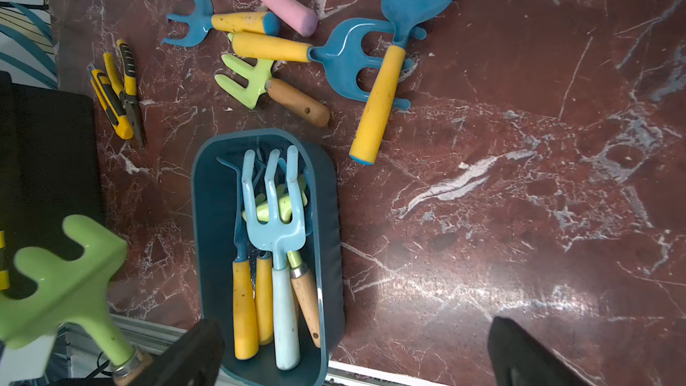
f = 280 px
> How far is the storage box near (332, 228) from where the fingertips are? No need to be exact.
0.19 m
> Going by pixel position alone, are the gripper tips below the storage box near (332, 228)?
yes
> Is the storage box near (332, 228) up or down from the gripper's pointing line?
down
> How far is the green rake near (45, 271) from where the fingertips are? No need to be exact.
0.24 m
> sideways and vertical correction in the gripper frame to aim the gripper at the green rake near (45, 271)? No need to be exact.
left: 0.21 m, down: 0.06 m
